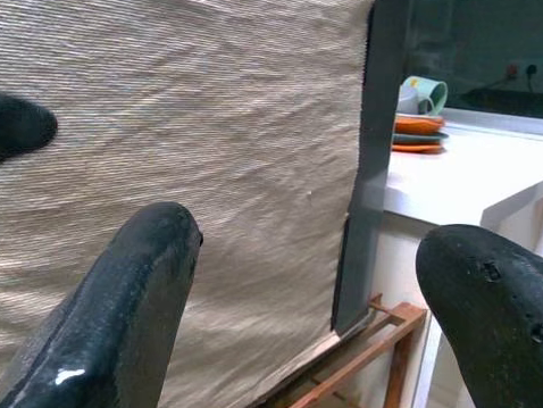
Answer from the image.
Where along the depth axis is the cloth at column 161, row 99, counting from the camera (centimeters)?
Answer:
Roughly 25.5 centimeters from the viewpoint.
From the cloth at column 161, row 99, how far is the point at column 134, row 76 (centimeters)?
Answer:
roughly 2.0 centimeters
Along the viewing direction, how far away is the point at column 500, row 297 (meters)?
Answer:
The depth is 0.071 meters.
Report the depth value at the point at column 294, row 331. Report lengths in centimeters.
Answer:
Roughly 40.7 centimeters from the viewpoint.
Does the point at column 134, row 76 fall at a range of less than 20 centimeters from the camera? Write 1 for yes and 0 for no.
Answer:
0
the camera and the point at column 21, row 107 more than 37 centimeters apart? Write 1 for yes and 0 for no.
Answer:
0
